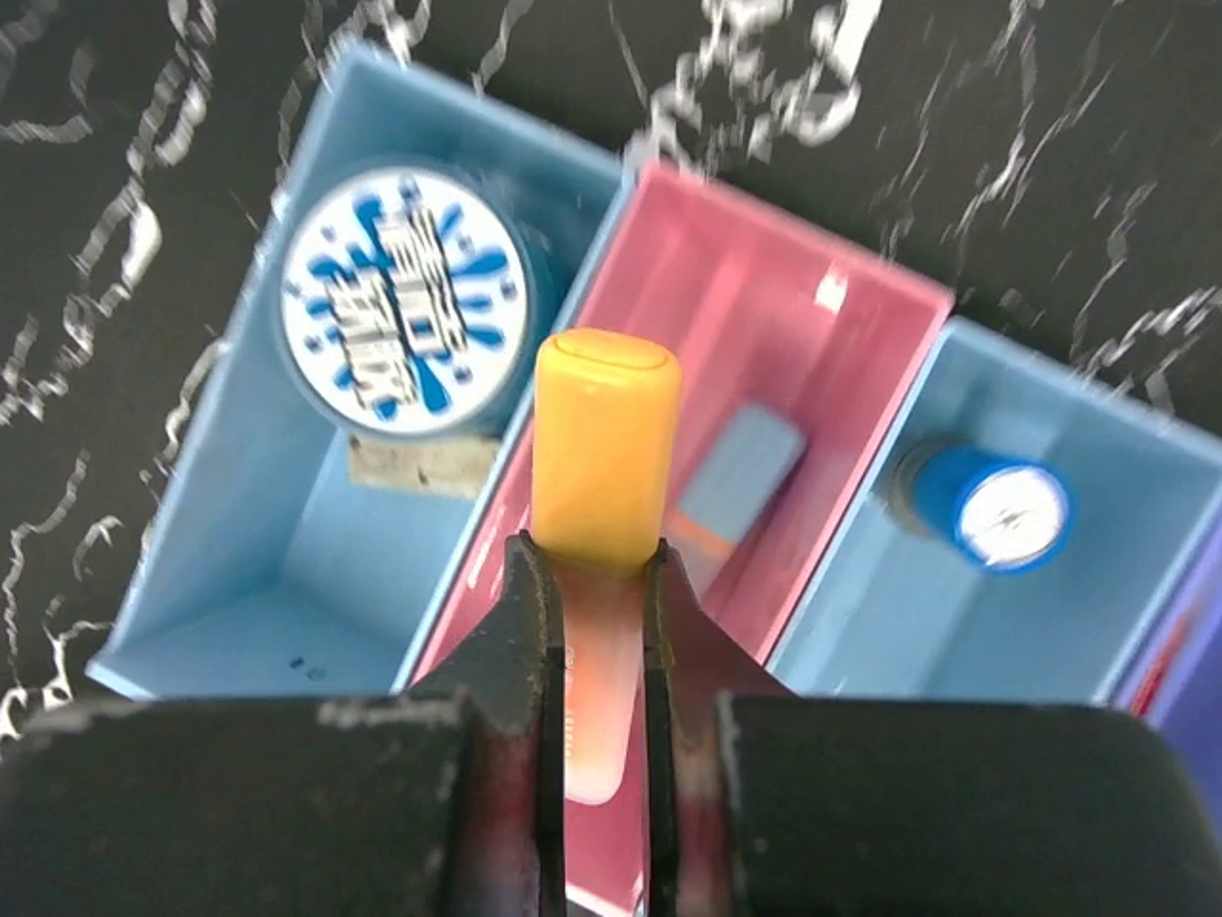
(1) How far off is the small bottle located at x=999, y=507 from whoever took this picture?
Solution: Around 17 cm.
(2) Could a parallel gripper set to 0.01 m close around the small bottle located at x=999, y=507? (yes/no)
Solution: No.
